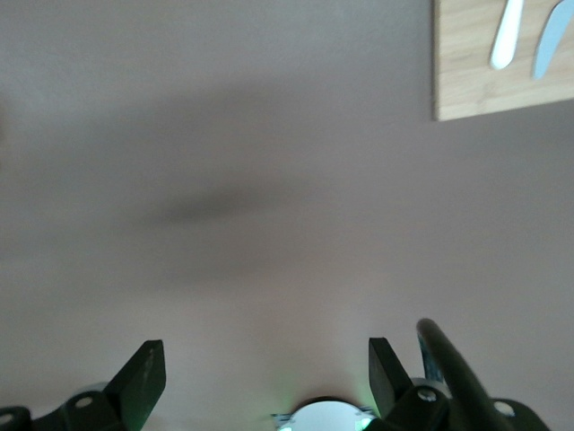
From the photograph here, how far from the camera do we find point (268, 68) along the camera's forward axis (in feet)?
1.315

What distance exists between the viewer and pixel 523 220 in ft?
1.595

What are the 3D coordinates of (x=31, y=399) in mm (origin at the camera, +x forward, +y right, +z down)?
(637, -475, 336)

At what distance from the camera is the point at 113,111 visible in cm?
41.9

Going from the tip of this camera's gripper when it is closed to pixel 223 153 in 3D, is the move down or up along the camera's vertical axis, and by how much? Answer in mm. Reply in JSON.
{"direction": "up", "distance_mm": 140}

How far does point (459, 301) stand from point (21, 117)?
0.661 meters

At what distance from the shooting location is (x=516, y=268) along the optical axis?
520 mm

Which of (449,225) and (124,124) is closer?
(124,124)

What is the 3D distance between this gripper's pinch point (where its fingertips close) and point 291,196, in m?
0.317

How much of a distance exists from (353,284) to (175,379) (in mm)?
365

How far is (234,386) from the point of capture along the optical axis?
0.624 metres

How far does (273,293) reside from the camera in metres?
0.535

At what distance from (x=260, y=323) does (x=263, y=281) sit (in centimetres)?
8.3

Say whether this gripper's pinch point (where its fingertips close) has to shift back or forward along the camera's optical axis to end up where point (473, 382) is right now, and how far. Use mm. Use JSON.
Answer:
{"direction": "back", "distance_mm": 63}

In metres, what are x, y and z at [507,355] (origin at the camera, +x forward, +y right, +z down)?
(0.598, 0.379, 0.240)

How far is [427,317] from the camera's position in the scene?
22.03 inches

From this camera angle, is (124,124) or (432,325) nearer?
(432,325)

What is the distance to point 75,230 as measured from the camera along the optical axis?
1.596ft

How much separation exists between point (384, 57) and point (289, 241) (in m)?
0.265

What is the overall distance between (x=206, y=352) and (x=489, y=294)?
470mm

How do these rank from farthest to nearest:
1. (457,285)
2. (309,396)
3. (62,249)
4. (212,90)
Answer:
(309,396), (457,285), (62,249), (212,90)

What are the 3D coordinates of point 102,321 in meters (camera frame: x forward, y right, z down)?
(0.557, -0.302, 0.168)

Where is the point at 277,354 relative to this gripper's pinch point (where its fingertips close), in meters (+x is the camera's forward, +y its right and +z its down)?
(0.426, -0.009, 0.174)

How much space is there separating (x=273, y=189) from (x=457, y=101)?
0.248 meters

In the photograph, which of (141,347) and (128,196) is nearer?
(141,347)

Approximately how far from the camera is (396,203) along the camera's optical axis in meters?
0.474

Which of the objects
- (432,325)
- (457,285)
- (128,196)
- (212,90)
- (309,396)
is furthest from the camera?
(309,396)
